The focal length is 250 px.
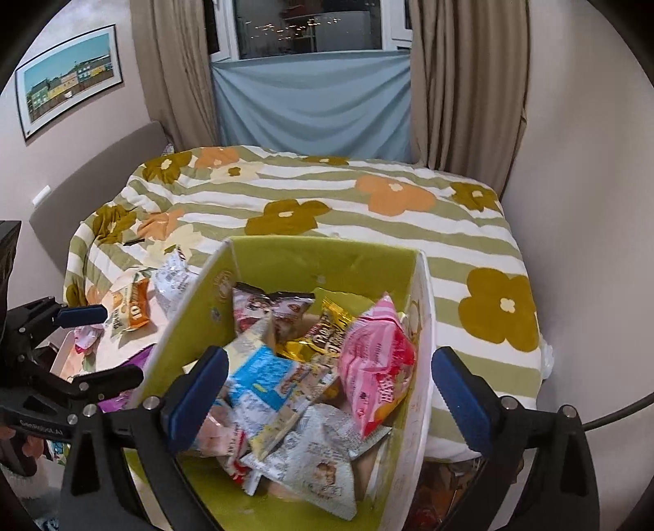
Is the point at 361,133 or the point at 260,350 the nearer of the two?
the point at 260,350

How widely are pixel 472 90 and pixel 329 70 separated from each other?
75.1 centimetres

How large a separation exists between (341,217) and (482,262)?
473 millimetres

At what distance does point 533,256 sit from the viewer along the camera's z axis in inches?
29.18

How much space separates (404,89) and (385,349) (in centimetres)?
136.6

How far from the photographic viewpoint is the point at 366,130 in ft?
4.09

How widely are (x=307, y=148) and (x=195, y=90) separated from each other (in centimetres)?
83.2

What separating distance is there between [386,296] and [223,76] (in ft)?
5.57

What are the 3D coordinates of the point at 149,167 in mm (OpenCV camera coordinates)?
(-990, -620, 1026)

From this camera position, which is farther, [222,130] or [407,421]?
[222,130]

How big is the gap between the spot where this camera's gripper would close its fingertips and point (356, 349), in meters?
0.09

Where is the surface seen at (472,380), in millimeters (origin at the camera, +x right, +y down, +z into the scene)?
(53, 37, 76)

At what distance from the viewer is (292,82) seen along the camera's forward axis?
43.31 inches

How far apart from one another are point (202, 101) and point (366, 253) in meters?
1.57

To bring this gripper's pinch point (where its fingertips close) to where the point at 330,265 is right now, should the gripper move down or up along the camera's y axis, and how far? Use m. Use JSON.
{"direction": "up", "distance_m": 0.054}

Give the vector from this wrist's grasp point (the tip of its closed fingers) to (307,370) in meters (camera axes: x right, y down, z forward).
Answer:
(-0.019, 0.043, 0.079)

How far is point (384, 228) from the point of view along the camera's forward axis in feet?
2.54

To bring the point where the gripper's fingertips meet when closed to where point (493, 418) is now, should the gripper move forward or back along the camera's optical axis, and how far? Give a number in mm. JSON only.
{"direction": "back", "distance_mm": 73}

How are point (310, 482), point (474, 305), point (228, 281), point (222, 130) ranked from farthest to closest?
1. point (222, 130)
2. point (474, 305)
3. point (228, 281)
4. point (310, 482)

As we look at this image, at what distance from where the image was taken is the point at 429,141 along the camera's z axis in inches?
41.24

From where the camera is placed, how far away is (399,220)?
0.80 metres

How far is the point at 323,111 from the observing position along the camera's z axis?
1.21 m

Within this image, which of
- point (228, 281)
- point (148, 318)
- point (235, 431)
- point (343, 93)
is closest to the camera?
point (235, 431)

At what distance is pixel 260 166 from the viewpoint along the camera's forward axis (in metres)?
1.07

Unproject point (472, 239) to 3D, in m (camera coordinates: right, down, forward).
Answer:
(0.466, -0.129, 0.709)

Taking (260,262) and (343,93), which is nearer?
(260,262)

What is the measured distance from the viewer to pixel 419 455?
0.429ft
